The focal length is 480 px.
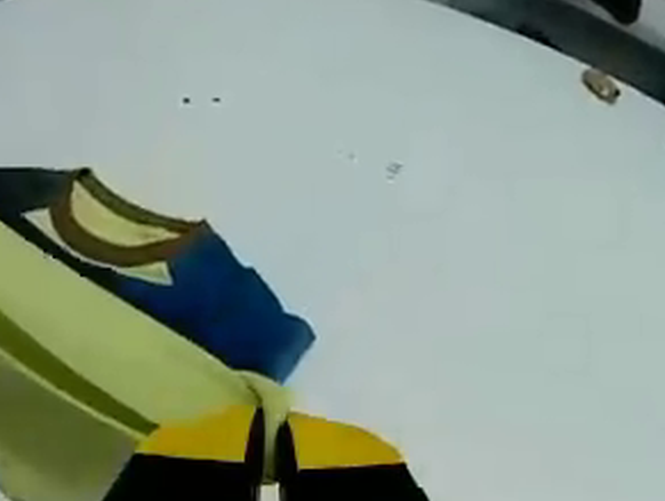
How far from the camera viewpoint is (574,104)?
69.0 centimetres

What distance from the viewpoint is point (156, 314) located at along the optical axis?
0.995 ft

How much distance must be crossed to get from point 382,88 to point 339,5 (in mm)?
285

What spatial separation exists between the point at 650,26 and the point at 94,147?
83.96 inches

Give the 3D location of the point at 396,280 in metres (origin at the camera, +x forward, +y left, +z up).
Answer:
(0.376, -0.050, -0.024)

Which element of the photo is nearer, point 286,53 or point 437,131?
point 437,131

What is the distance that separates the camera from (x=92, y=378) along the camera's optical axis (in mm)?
133

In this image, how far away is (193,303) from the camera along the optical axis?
0.316 metres

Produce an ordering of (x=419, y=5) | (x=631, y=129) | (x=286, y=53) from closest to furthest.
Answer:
(x=286, y=53), (x=631, y=129), (x=419, y=5)

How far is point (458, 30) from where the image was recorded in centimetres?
78.3

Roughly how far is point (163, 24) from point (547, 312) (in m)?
0.603

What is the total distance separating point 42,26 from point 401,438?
2.249 ft

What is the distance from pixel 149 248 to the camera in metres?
0.338

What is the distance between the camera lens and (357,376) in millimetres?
314

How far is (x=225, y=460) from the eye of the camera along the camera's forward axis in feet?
0.301

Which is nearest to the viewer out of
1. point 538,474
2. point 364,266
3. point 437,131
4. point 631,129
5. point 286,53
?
point 538,474

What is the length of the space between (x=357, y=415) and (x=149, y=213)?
21.9cm

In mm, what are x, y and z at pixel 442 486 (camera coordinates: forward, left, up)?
(273, -73, -147)

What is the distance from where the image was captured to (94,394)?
0.446 feet

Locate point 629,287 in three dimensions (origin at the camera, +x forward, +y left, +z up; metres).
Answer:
(0.429, -0.307, -0.046)

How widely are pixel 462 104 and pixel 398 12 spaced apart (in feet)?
1.002

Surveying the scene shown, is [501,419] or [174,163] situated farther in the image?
[174,163]

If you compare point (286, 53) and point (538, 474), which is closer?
point (538, 474)
